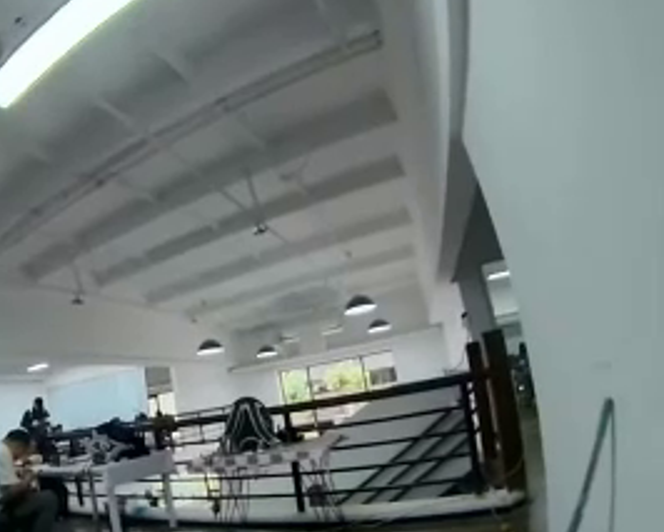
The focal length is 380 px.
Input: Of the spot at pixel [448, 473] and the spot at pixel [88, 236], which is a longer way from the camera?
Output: the spot at pixel [88, 236]
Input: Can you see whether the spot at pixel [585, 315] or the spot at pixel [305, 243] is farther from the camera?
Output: the spot at pixel [305, 243]
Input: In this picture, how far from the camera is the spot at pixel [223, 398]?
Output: 15.6 feet
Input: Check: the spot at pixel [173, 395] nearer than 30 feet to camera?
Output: yep
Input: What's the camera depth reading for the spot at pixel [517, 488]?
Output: 7.6 feet
